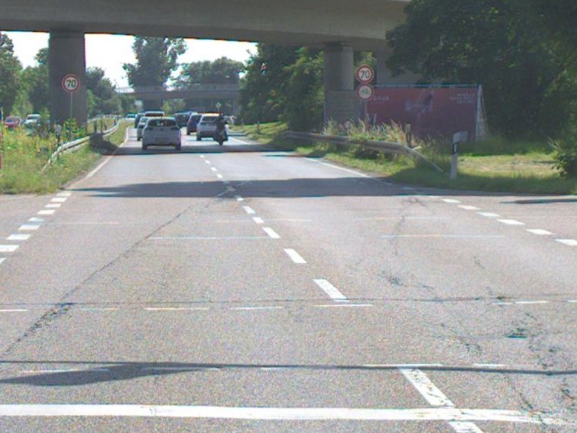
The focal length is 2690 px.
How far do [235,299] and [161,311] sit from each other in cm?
147

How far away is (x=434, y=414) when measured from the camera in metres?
13.8

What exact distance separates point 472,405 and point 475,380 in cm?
143

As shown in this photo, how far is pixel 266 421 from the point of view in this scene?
1332cm

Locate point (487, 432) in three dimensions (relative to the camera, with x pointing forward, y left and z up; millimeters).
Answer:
(12961, -953, -1028)

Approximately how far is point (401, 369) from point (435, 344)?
187 cm

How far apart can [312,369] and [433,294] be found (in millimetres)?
6987

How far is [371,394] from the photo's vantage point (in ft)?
48.4

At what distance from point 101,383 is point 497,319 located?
19.2 feet

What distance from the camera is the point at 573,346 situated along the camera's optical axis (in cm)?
1797

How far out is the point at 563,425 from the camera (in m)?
13.5

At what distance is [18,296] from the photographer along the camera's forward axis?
22158mm

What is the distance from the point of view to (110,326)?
62.1ft

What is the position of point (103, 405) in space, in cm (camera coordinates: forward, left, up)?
(1386, 96, -97)

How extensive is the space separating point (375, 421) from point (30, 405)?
1788mm

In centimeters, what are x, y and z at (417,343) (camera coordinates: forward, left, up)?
(1791, -85, -84)

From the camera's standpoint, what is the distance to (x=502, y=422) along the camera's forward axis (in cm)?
1338

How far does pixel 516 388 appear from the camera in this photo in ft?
49.5
